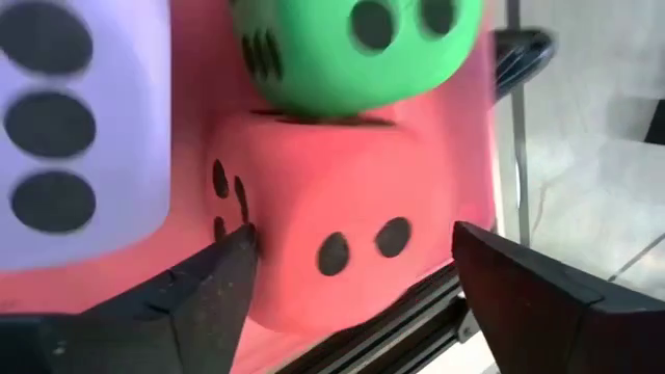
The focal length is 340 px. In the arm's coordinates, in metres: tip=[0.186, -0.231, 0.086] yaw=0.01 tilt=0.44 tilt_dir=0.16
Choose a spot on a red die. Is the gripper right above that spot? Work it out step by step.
Red die: at (343, 224)
Where the gripper would land: (356, 235)
Offset right in the image ≈ -0.005 m
Offset up in the image ≈ 0.005 m
Image right, in the arm's axes = (cos(yaw), sin(yaw)) = (cos(0.01), sin(0.01)) = (1.000, 0.010)
Image up, in the arm's axes = (-sin(yaw), cos(yaw)) = (-0.010, 1.000)
Move = offset right × image right + offset up × image up = -0.005 × (1.000, 0.010) + 0.005 × (-0.010, 1.000) = (-0.005, 0.005) m
New position = tip + move = (0.186, -0.231) + (-0.005, 0.005) = (0.181, -0.226) m
Length of the move = √((-0.005)² + 0.005²) = 0.007 m
Lined up (within 0.02 m)? 0.007 < 0.02, so yes
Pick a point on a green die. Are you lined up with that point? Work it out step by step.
Green die: at (353, 47)
Where the gripper would land: (356, 235)
Offset right in the image ≈ 0.003 m
Offset up in the image ≈ 0.060 m
Image right, in the arm's axes = (cos(yaw), sin(yaw)) = (cos(0.01), sin(0.01)) = (1.000, 0.010)
Image up, in the arm's axes = (-sin(yaw), cos(yaw)) = (-0.010, 1.000)
Move = offset right × image right + offset up × image up = 0.003 × (1.000, 0.010) + 0.060 × (-0.010, 1.000) = (0.002, 0.060) m
New position = tip + move = (0.186, -0.231) + (0.002, 0.060) = (0.188, -0.171) m
Length of the move = √(0.002² + 0.060²) = 0.060 m
Lined up (within 0.02 m)? 0.060 ≥ 0.02, so no
